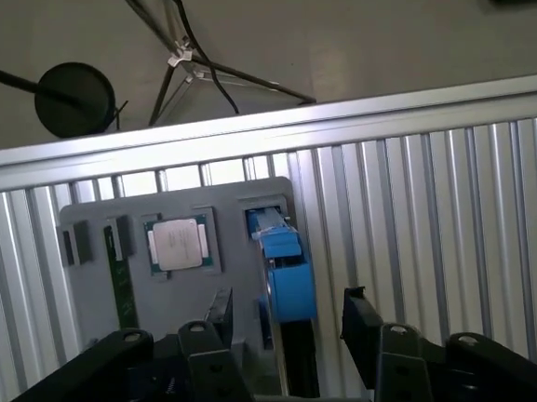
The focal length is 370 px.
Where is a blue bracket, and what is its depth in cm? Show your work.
Location: (288, 270)
Endpoints: (268, 267), (309, 256)
Size in the image = √((309 - 268)² + (267 - 256)²) = 42 px
Real size ≈ 2.1 cm
Depth = focal length × real size / size in the image = 370 × 2.1 / 42 = 18.5 cm
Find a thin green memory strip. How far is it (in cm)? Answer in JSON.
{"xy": [119, 268], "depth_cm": 31.3}
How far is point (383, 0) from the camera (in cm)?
110.9
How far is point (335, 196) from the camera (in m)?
0.333
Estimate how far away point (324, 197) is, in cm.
33.3
